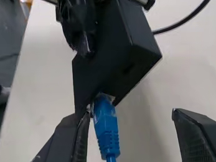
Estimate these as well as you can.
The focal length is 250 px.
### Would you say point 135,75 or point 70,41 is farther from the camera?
point 70,41

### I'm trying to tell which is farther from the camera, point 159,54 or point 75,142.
point 159,54

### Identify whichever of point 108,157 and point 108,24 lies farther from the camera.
point 108,24

